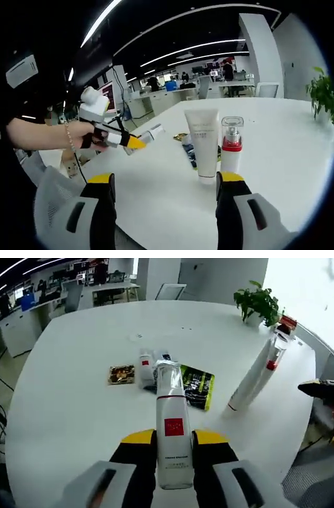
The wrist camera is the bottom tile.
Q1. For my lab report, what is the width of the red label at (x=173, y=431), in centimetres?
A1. 1.4 centimetres

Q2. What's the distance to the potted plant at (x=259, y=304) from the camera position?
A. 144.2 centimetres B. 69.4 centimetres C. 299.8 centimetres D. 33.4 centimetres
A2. B

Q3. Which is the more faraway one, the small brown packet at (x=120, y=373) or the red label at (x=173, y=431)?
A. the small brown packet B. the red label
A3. A

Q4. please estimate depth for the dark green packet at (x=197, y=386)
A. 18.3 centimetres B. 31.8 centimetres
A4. B

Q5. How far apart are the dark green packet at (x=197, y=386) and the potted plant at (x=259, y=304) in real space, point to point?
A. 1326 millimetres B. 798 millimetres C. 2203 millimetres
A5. B

